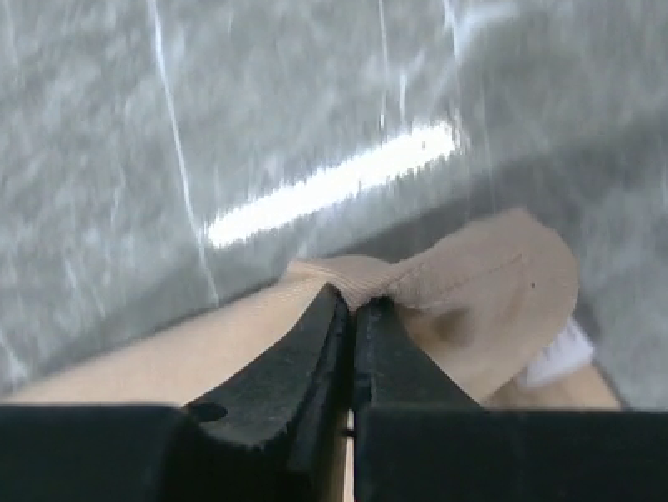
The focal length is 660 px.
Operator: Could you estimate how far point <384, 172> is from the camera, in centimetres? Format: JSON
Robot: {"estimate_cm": 23.1}
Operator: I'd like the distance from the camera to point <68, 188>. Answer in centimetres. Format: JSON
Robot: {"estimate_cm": 29.5}
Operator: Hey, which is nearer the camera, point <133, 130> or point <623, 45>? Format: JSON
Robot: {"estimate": "point <623, 45>"}
